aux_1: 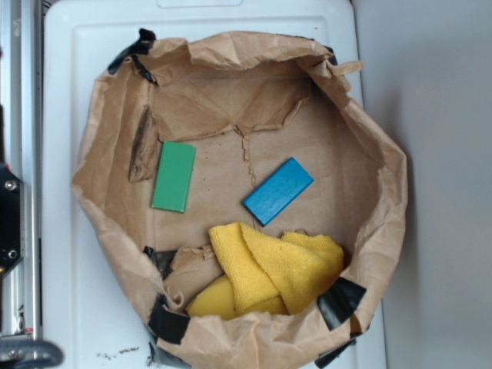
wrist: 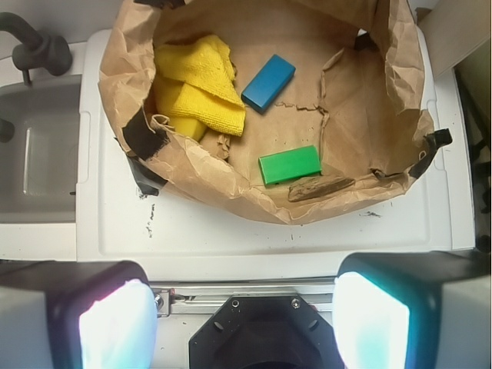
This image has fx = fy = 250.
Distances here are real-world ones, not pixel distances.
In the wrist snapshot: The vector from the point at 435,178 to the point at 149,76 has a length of 31 cm.
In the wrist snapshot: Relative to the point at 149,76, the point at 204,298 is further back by 9 cm.
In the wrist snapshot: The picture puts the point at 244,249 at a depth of 27 cm.
